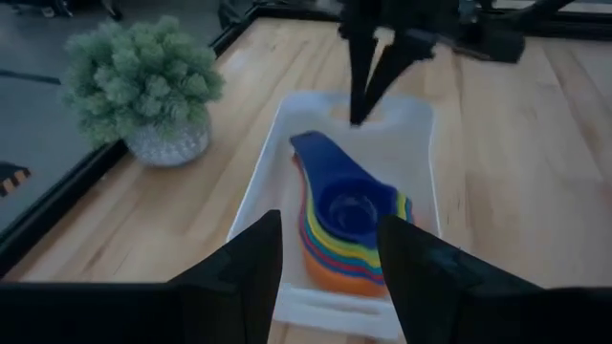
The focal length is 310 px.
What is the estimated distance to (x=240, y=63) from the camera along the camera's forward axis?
19.78 inches

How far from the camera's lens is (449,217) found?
11.30 inches

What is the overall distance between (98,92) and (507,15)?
0.642 m

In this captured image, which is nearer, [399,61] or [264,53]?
[399,61]

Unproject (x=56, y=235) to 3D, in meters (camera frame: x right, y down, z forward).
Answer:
(-0.231, 0.055, 0.281)

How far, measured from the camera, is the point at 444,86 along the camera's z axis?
44.0cm

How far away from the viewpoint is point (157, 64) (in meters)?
0.261

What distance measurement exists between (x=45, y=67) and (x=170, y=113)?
118.18 inches

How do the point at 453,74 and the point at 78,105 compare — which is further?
the point at 453,74

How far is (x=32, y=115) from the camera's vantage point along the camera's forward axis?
1.986 m

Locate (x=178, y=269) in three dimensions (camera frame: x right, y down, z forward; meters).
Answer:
(-0.108, 0.079, 0.256)

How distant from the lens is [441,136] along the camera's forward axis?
366 mm

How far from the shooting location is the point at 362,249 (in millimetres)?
184

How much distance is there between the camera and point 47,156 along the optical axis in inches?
67.37

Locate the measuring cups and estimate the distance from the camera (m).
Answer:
[349, 225], 0.194 m

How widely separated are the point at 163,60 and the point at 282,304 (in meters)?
0.226

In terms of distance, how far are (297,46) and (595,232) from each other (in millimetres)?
474

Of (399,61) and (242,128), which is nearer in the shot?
(399,61)
